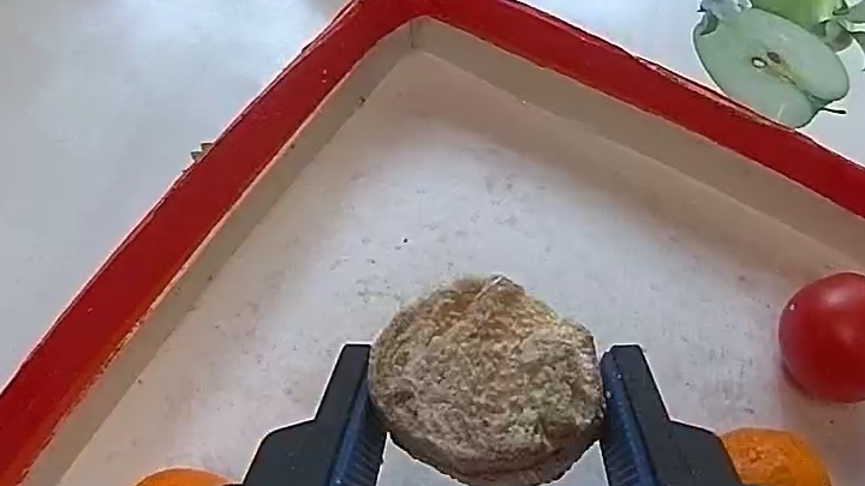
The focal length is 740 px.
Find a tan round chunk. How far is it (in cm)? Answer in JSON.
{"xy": [482, 382], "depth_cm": 10.5}
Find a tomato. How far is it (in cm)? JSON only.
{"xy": [842, 322], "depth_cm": 15.9}
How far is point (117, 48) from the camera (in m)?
0.22
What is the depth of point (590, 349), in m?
0.11
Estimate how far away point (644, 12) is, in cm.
25.5
